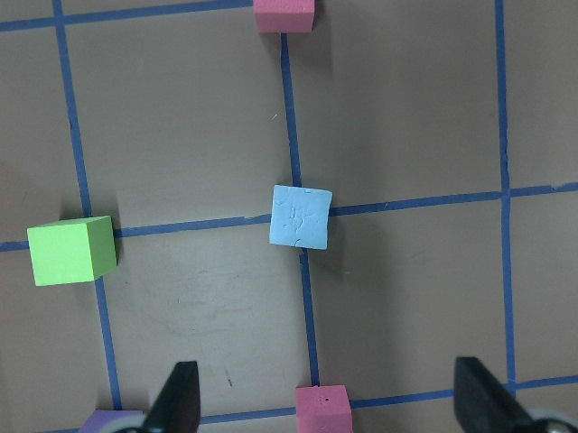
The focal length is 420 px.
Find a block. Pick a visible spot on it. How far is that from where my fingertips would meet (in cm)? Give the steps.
Where the fingertips would meet: pixel (323, 368), depth ≈ 16.0 cm
Block: pixel (70, 250), depth ≈ 41.9 cm
Ahead = object depth − fingertip depth = 41.9 − 16.0 = 25.9 cm
Right of the fingertips ≈ -23.3 cm
Down from the fingertips ≈ -2.5 cm
Straight-line distance = √(ahead² + right² + down²) = √(25.9² + (-23.3)² + (-2.5)²) = 34.9 cm
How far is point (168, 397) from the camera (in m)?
0.12
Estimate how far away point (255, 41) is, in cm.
46.0
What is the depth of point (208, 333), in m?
0.50
